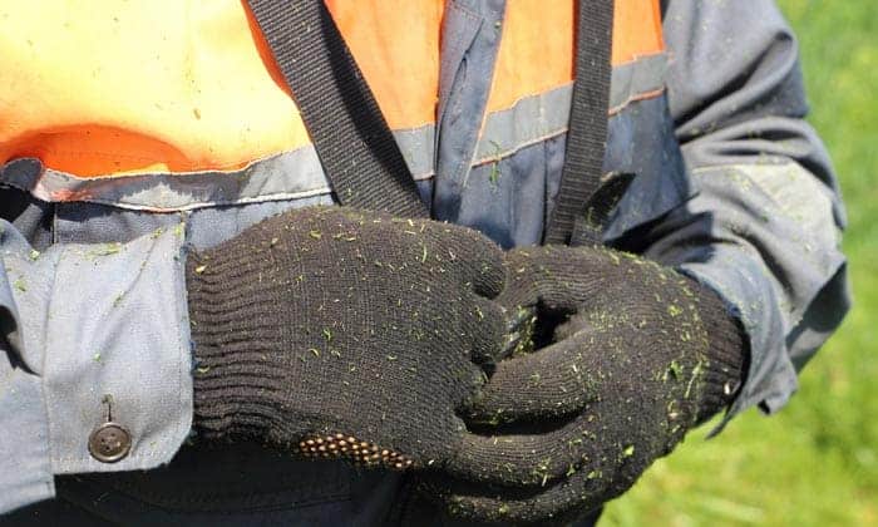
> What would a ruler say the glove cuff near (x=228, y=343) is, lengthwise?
Physically, the glove cuff near (x=228, y=343) is about 8.2 centimetres in length.
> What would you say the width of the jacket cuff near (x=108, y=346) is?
The real width of the jacket cuff near (x=108, y=346) is roughly 9.9 centimetres.
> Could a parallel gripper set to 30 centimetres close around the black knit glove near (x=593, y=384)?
yes
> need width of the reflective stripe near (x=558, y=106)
The estimated width of the reflective stripe near (x=558, y=106) is 2.2 centimetres.
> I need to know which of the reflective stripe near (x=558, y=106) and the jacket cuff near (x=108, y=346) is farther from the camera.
Looking at the reflective stripe near (x=558, y=106) and the jacket cuff near (x=108, y=346), the one further back is the reflective stripe.
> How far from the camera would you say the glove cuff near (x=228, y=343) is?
Seen from the camera, the glove cuff near (x=228, y=343) lies at a depth of 83.3 centimetres.
